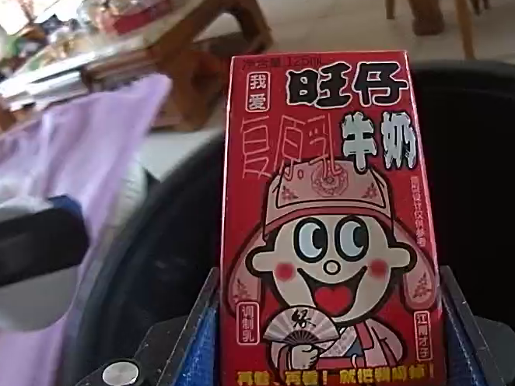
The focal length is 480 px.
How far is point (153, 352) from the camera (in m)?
0.09
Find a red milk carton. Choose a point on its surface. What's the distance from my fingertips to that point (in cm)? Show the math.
Where the fingertips would meet: at (327, 301), depth ≈ 12.9 cm
Red milk carton: at (328, 229), depth ≈ 11.6 cm
Forward = object depth - fingertip depth = 11.6 - 12.9 = -1.3 cm
Right of the fingertips ≈ 0.0 cm
Down from the fingertips ≈ -2.2 cm
Total distance = √(forward² + right² + down²) = √((-1.3)² + 0.0² + (-2.2)²) = 2.6 cm
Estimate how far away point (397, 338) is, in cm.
10.5
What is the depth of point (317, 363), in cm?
10.4
